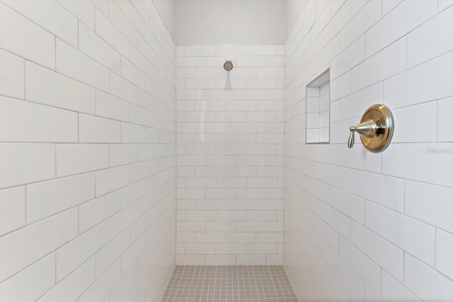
1. is the gold shower valve trim thinner than 10 in across
Write 1 for yes and 0 for no.
1
2. Please report the distance between the lens and the gold shower valve trim. A rough figure will do.
approximately 43 in
3. What depth would a depth sensor at the camera report for the white tile at (405,233)? A rough figure will do.
approximately 38 in
